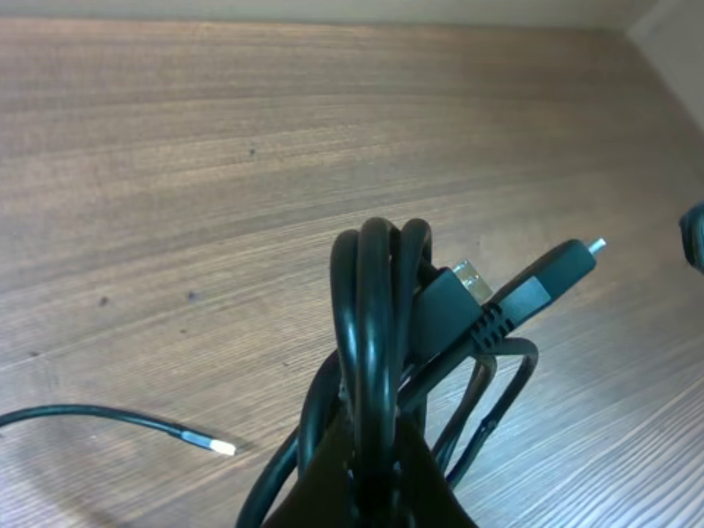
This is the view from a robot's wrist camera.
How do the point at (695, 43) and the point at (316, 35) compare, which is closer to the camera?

point at (316, 35)

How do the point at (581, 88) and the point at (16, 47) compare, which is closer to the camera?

point at (16, 47)

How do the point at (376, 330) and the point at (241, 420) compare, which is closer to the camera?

point at (376, 330)

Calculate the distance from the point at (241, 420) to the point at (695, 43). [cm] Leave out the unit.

86

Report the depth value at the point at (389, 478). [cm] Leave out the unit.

7

